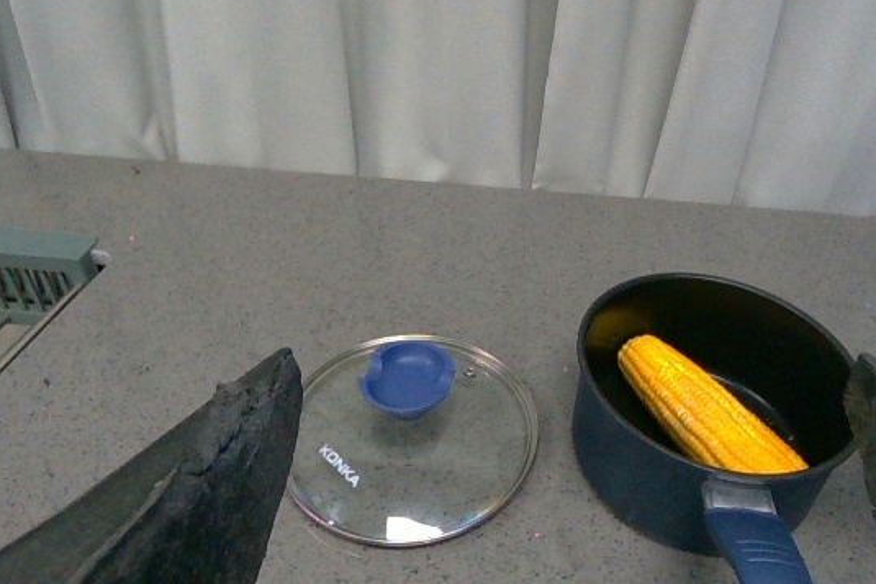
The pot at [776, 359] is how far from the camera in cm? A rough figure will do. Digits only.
45
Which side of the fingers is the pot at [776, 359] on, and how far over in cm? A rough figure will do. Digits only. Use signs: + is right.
17
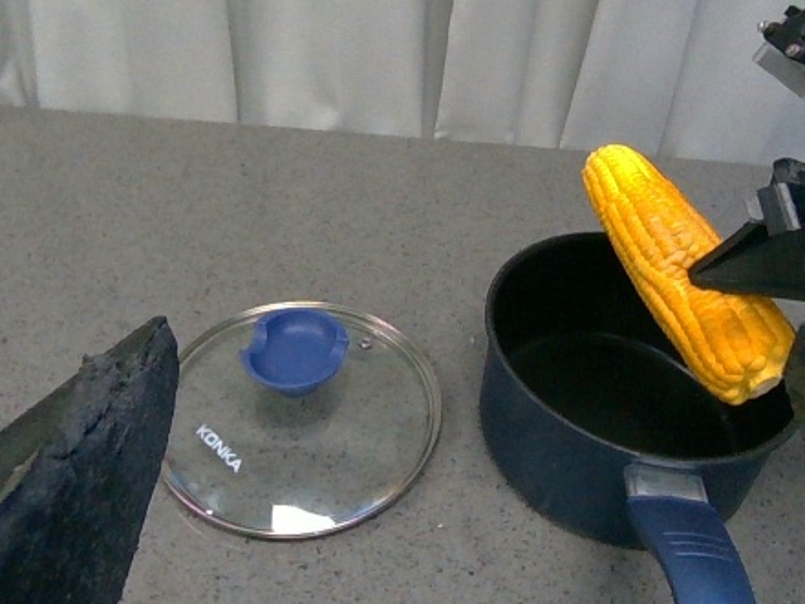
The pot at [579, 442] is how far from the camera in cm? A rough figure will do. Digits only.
34
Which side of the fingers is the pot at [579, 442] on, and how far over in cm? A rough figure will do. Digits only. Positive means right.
7
